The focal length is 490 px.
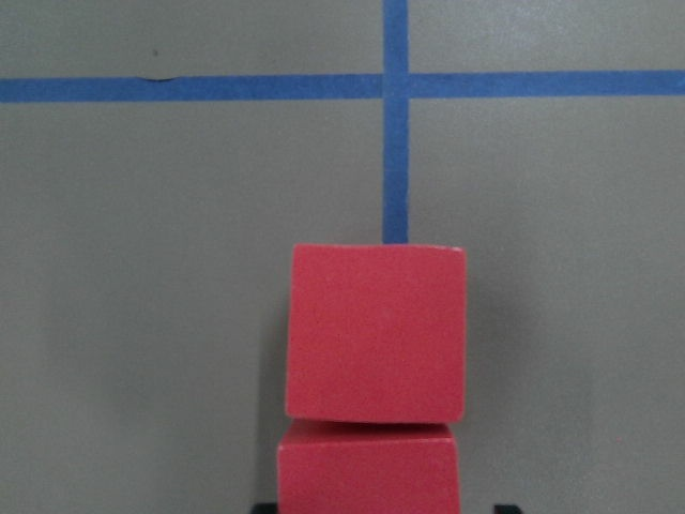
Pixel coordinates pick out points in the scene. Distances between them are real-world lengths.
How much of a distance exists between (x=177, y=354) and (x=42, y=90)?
0.124 metres

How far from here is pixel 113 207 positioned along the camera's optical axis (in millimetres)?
201

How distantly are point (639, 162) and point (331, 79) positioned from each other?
12.5cm

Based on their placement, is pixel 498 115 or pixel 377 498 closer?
pixel 377 498

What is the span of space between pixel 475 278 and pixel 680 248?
0.079 m

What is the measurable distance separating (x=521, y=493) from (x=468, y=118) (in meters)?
0.146

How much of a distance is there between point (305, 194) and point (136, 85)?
0.084m

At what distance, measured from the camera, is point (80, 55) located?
204 millimetres

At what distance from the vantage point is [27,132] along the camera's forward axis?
0.204 m

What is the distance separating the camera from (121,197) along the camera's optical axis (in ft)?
0.659

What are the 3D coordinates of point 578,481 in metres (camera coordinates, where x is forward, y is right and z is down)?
(0.187, 0.089, 0.086)

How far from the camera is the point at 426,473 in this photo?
0.136 m

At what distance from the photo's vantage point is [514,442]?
18.9 cm

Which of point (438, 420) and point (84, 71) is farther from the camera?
point (84, 71)

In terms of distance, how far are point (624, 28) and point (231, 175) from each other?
16.6 cm

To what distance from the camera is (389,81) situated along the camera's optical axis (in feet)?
0.647

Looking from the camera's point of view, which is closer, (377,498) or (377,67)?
(377,498)

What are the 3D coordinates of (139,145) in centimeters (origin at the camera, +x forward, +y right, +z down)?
(20.1, -8.3, -4.5)

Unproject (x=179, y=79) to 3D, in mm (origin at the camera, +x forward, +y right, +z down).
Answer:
(202, -67, -72)

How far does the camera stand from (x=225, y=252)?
0.198 m

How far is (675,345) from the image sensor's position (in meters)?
0.187
